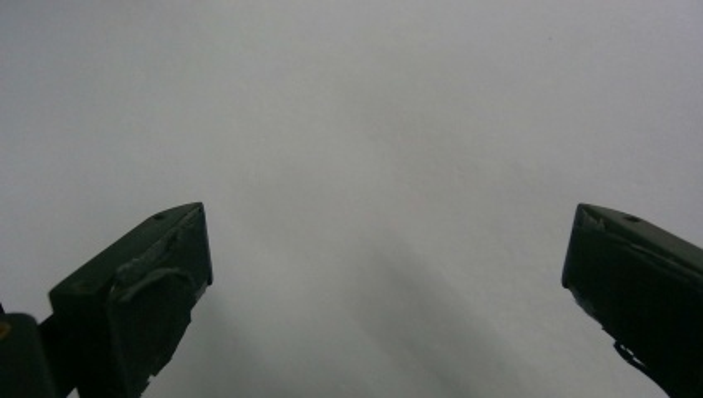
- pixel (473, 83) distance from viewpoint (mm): 186
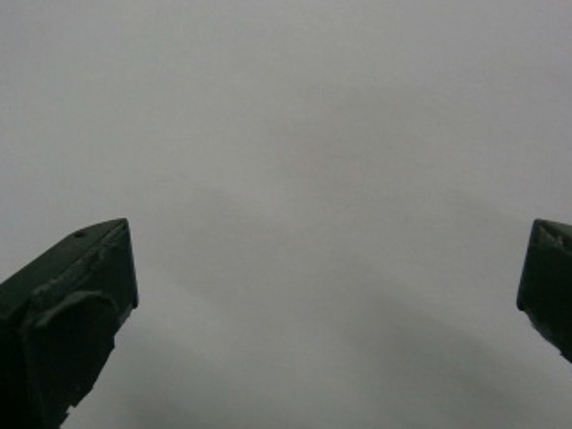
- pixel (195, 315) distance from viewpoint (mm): 154
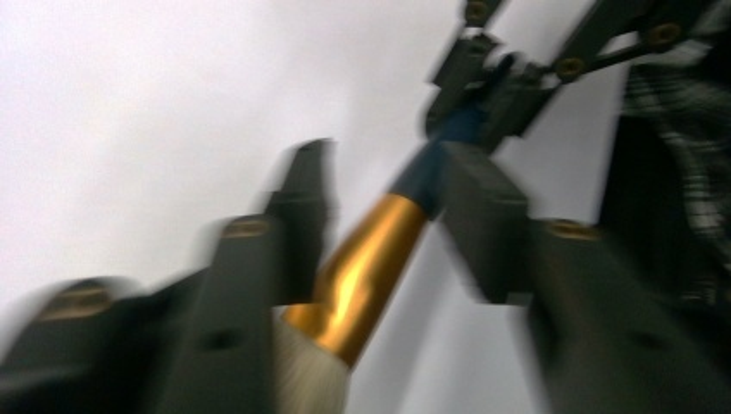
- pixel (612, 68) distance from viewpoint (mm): 235
